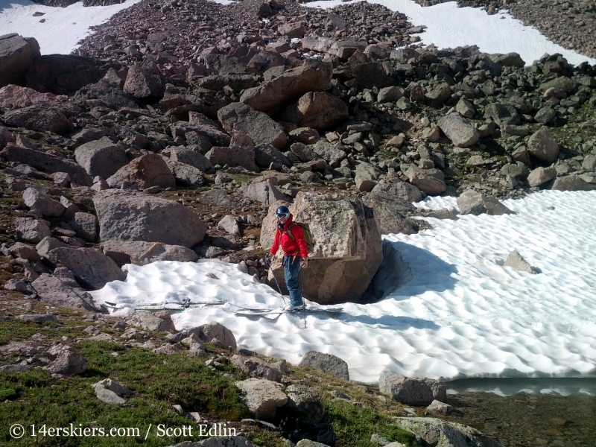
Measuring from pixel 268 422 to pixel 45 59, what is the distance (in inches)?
964

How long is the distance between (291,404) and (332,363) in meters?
2.39

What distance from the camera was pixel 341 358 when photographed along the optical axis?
325 inches

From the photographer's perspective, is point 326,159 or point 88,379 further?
point 326,159

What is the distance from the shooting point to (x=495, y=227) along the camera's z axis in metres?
15.8

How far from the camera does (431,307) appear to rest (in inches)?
428

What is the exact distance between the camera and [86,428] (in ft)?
14.4

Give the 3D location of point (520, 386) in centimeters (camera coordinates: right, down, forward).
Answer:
(332, 243, 811)

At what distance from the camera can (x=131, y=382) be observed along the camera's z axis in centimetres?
538

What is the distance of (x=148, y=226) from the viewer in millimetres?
11688

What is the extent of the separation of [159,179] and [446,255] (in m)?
8.14

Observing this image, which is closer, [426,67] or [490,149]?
[490,149]

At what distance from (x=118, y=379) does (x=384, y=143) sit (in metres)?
18.5

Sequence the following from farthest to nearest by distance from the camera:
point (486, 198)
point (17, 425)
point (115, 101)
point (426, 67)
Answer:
point (426, 67), point (115, 101), point (486, 198), point (17, 425)

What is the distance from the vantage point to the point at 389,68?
27.2 metres

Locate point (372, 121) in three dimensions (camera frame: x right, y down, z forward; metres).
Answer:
(3.30, -4.48, 23.98)

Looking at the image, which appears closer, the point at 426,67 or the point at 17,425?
the point at 17,425

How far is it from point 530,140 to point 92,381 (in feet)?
66.8

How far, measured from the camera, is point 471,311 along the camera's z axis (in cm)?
1086

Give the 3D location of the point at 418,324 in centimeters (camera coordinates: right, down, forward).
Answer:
(221, 185, 999)

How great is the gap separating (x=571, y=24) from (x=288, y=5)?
22.0 m

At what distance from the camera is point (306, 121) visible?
75.2ft

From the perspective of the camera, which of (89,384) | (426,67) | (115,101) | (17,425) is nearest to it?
(17,425)
